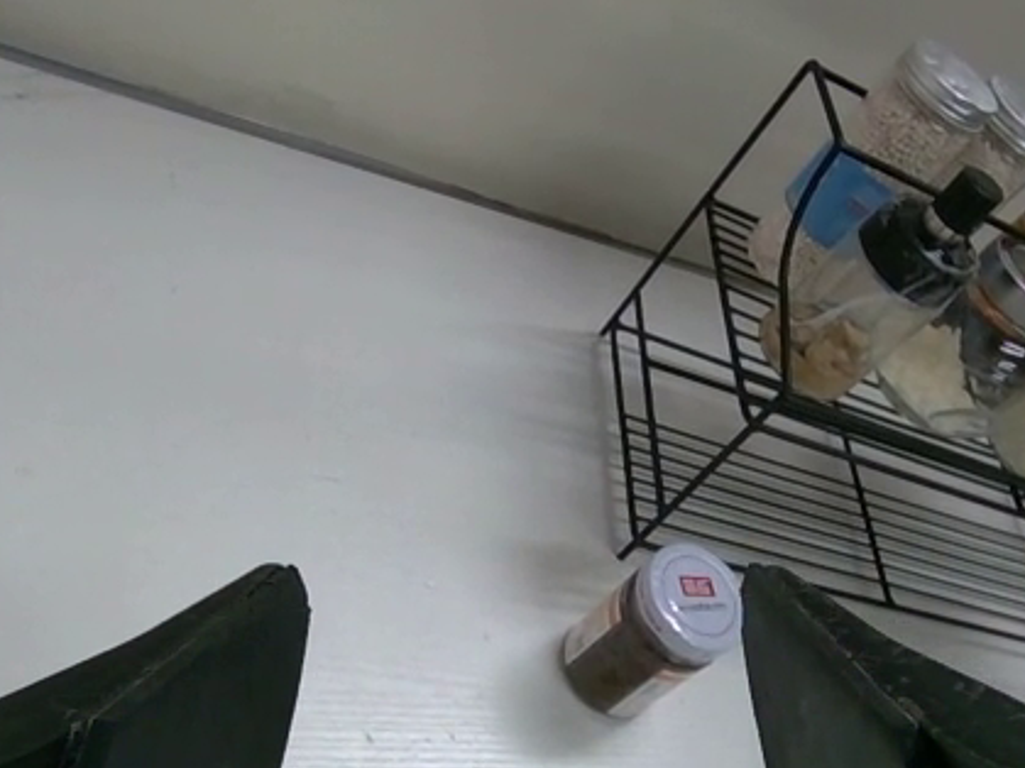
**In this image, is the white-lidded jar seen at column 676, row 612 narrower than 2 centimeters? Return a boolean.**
false

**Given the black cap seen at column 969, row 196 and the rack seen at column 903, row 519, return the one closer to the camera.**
the black cap

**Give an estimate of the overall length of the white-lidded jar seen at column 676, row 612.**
10.6 centimeters

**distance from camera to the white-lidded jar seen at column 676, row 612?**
46.3 centimeters

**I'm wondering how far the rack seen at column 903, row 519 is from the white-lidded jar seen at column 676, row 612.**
36.5 centimeters

